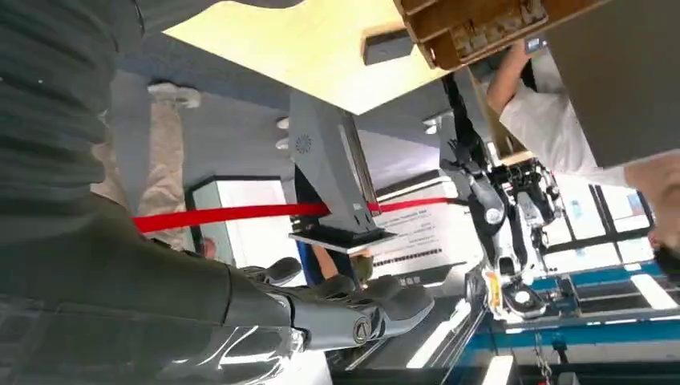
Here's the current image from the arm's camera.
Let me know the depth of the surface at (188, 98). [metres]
2.00

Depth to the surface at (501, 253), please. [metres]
1.84

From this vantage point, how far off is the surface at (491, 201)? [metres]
1.87

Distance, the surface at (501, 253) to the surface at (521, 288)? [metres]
0.50

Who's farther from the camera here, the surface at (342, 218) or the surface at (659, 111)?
surface at (342, 218)

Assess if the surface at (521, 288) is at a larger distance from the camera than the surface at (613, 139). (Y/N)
Y

